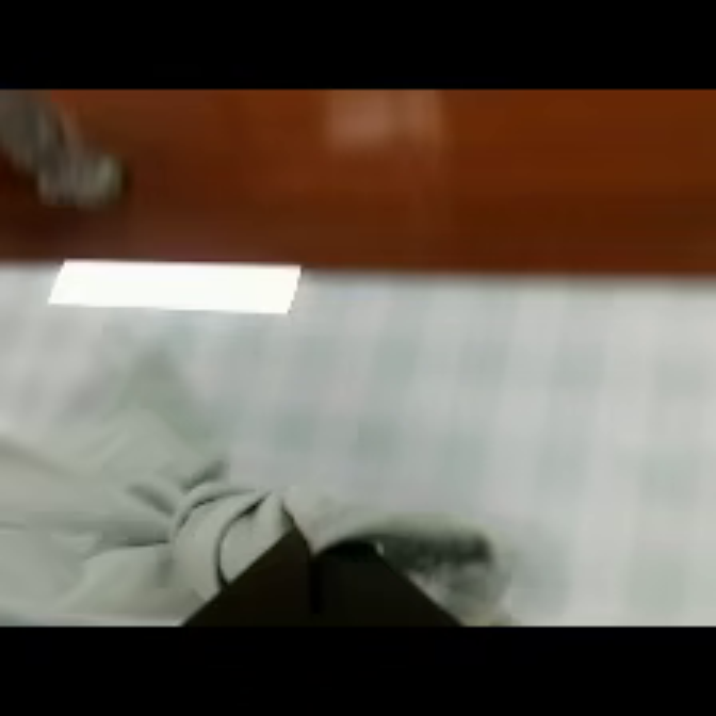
What depth would a depth sensor at the camera report for the point at <535, 554>? Report lengths in m.
0.563

distance from camera to the point at <350, 490>? Report lengths in m.
0.632

Give the depth of the point at <158, 346> relative to the camera. Report lengths in m.
0.755

Compare the point at <110, 388> with the point at <576, 576>: which one is closer to the camera?
point at <576, 576>

How far is the point at <91, 529> from me, looking through this camera? Report lengths in m.
0.615

What's the camera depth reading for the point at <215, 458>? Report lengths in m.
0.674

How far do you reckon the point at <535, 554> is from the point at <91, 529>? Report lengths in m.
0.361

Let me check the distance from the point at <350, 490> to the point at <110, 388>. Report lengths in m.
0.275

